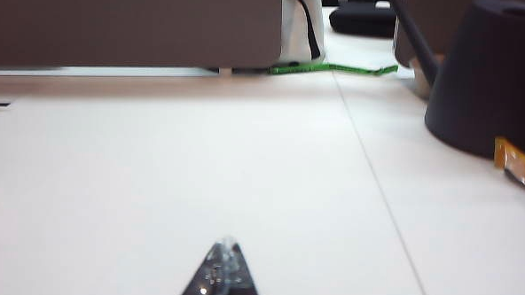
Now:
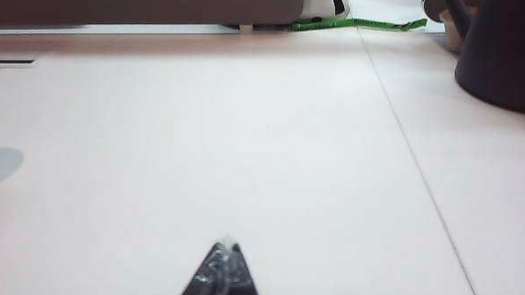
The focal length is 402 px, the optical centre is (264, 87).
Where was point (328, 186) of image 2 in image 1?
[303, 234]
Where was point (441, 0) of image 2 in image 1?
[410, 49]
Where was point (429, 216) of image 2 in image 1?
[401, 264]
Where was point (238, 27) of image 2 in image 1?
[217, 71]
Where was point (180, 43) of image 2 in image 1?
[159, 86]
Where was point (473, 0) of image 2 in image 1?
[439, 48]
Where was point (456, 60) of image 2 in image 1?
[425, 106]
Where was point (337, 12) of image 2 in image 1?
[313, 57]
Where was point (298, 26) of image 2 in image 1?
[276, 70]
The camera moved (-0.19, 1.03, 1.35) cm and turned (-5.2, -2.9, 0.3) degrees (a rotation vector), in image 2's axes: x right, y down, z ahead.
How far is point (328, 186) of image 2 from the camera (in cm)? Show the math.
Match in image 1: (303, 234)
Lens distortion: small
Corrected for the turn = (303, 234) rotated by (5.2, 2.9, -0.3) degrees = (323, 194)
Parallax in y = 194 − 186 = 8 px, too small to triangulate
Depth ≈ 35.2 cm
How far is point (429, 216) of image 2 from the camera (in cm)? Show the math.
Match in image 1: (401, 264)
Lens distortion: small
Corrected for the turn = (401, 264) rotated by (5.2, 2.9, -0.3) degrees = (420, 224)
Parallax in x = 420 − 429 = -9 px, too small to triangulate
Depth ≈ 31.8 cm
